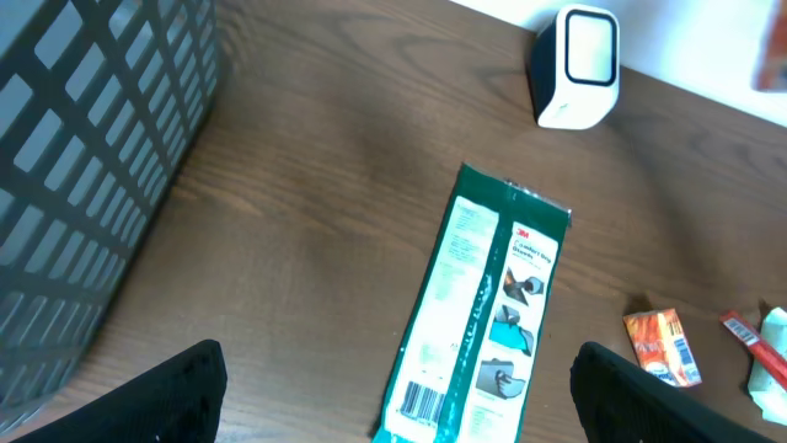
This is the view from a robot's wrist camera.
Which way is the orange packet located at (665, 357) from the fingertips, left or right, and how far in cm?
right: 27.3
Along the approach vector, what's the offset from the TCP to the orange packet located at (665, 357) in cm? Digits only.
22.9
